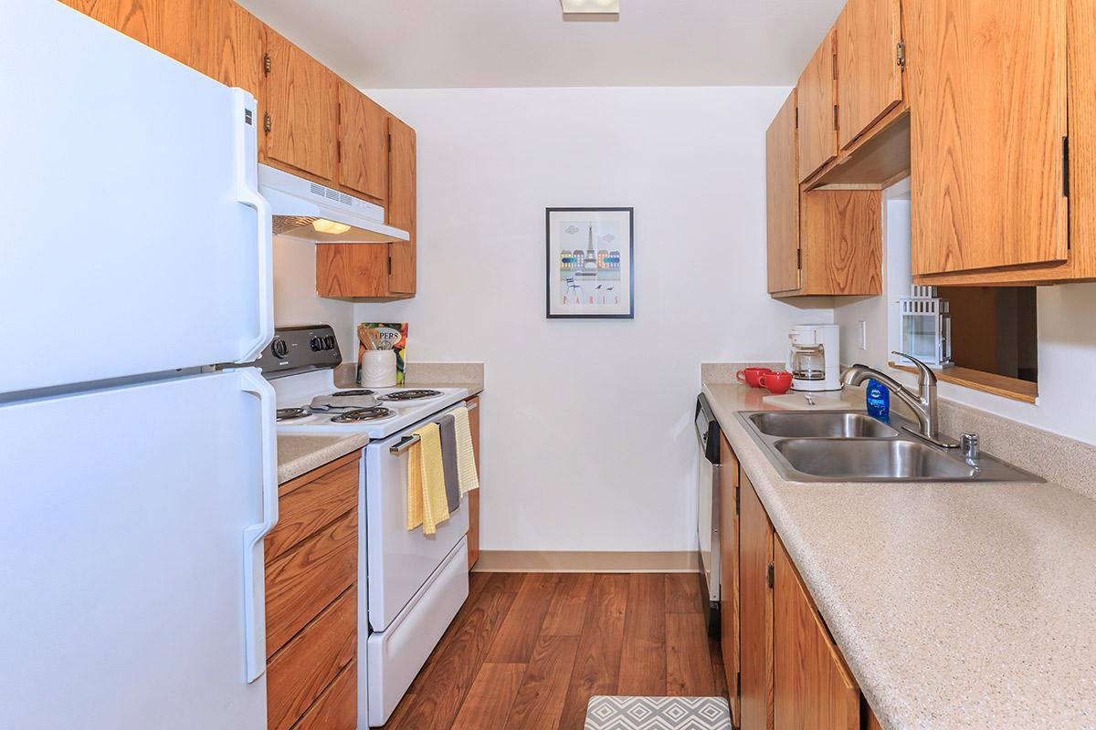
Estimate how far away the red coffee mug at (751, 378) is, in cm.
293.8
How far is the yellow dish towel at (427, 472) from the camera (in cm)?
221.7
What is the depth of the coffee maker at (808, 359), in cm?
277.9
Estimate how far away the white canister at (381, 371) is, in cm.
303.5
